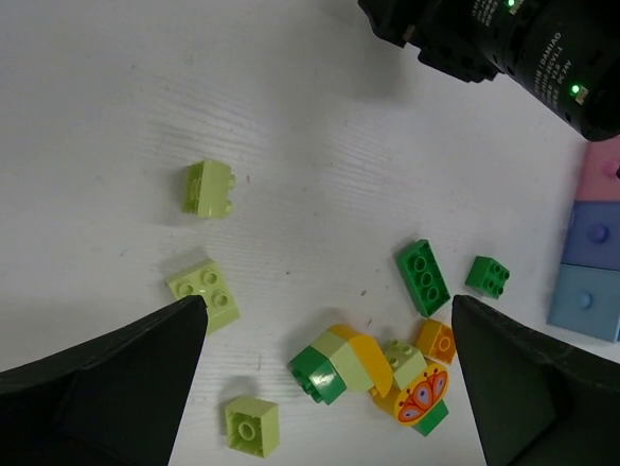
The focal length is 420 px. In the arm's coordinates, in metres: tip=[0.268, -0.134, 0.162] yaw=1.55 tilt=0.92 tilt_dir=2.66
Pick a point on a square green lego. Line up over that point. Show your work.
Square green lego: pixel (201, 279)
Spot straight below the gripper: (220, 265)
Gap right in the image: about -0.016 m
Gap up in the image: about -0.005 m
Image right, in the arm's axes = (cos(yaw), sin(yaw)) = (cos(1.55), sin(1.55)) = (0.021, 1.000)
Image up, in the arm's axes = (-sin(yaw), cos(yaw)) = (-1.000, 0.021)
Move = gap right * image right + gap up * image up = -0.016 * (0.021, 1.000) + (-0.005) * (-1.000, 0.021) = (0.005, -0.016) m
Goal = tip + move = (0.268, -0.134) + (0.005, -0.016) = (0.273, -0.150) m
Distance to move = sqrt(0.005^2 + (-0.016)^2) = 0.017 m
Lined up already (within 0.02 m)? 0.017 < 0.02, so yes
